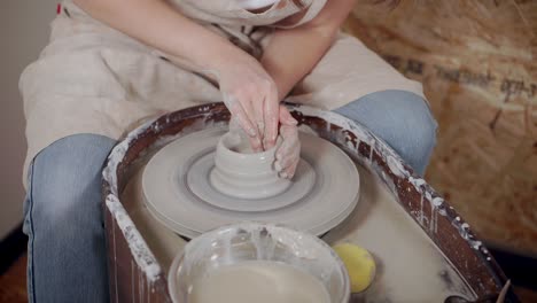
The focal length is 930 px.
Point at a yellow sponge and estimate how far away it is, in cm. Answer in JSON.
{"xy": [357, 265], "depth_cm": 119.0}
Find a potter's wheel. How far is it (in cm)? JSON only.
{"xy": [213, 208], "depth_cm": 128.6}
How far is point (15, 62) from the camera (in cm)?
185.6
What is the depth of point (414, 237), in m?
1.27
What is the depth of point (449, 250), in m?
1.22
